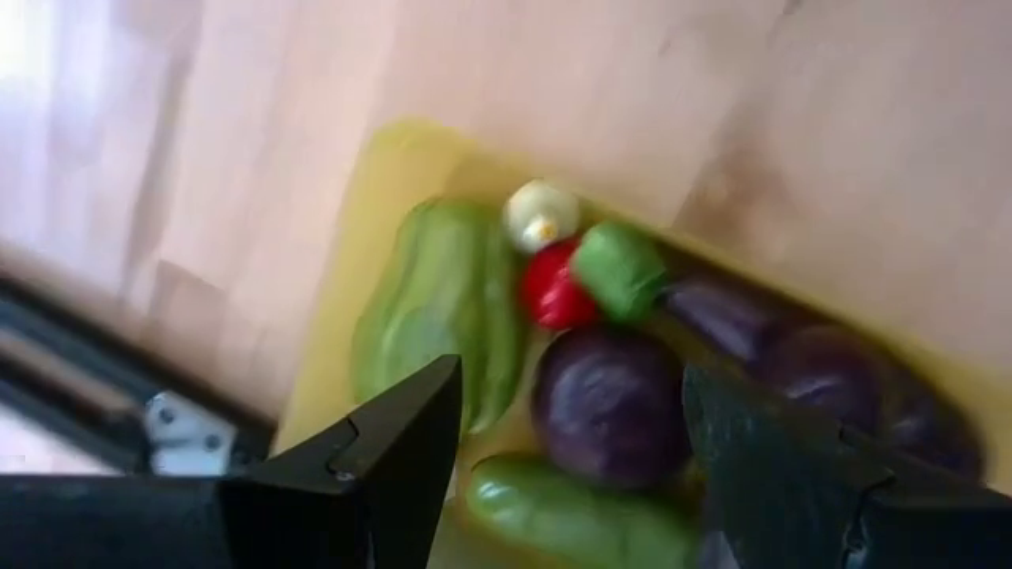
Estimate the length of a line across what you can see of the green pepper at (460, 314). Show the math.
True size ≈ 6.0 cm
Edge pixels: (375, 289), (525, 333)
Apparent size = √((525 − 375)² + (333 − 289)²) = 156 px
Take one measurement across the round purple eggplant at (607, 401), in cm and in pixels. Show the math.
True size ≈ 5.8 cm
Edge pixels: (601, 324), (615, 486)
Apparent size = √((615 − 601)² + (486 − 324)²) = 163 px
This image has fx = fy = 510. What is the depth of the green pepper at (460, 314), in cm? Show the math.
Depth = focal length × true size / apparent size = 510 × 6.0 / 156 = 19.6 cm
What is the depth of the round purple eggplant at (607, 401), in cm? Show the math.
Depth = focal length × true size / apparent size = 510 × 5.8 / 163 = 18.1 cm
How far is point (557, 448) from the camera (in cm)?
18.9
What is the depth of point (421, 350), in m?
0.188
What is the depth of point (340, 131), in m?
0.234
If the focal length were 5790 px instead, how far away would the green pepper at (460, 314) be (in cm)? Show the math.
Depth = focal length × true size / apparent size = 5790 × 6.0 / 156 = 222.7 cm
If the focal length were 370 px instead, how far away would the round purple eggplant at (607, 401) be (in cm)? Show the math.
Depth = focal length × true size / apparent size = 370 × 5.8 / 163 = 13.2 cm
